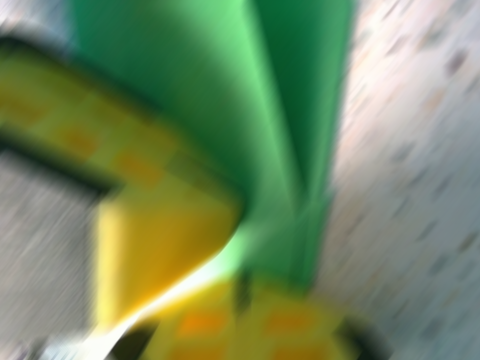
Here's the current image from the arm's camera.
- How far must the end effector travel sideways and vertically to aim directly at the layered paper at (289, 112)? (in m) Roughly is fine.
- Right by 0.01 m, up by 0.06 m
